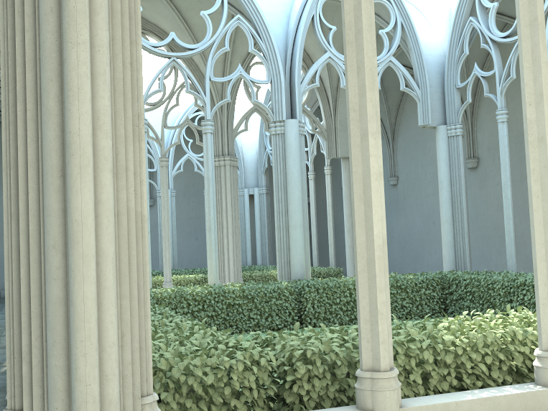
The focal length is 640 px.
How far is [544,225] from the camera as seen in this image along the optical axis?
416cm

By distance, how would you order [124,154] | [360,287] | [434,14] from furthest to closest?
1. [434,14]
2. [360,287]
3. [124,154]

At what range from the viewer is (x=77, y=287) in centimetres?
288

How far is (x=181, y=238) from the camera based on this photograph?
29352 mm

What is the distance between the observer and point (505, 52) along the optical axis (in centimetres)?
1861

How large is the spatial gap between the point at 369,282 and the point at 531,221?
127cm

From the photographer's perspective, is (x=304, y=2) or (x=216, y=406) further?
(x=304, y=2)

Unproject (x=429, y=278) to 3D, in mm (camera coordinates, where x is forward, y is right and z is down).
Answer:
(12442, 2996, 1412)

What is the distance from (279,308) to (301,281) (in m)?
0.80

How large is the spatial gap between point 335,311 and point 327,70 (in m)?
8.24

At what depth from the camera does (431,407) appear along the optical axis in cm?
372

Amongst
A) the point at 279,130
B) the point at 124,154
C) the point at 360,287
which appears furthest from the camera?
the point at 279,130

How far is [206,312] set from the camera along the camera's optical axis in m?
11.0

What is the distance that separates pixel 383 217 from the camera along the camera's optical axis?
3.78m

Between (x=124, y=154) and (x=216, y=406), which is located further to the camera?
(x=216, y=406)

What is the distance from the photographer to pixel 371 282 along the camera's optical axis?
3682 mm

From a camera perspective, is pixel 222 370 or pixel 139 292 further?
pixel 222 370

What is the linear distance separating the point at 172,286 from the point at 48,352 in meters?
13.6

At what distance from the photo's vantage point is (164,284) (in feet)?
53.5

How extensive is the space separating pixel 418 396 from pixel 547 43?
9.26 meters

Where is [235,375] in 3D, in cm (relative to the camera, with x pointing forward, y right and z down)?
(375, -23, 100)

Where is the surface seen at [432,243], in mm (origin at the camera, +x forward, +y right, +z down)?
(22055, 5429, 1295)

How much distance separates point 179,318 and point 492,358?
310cm
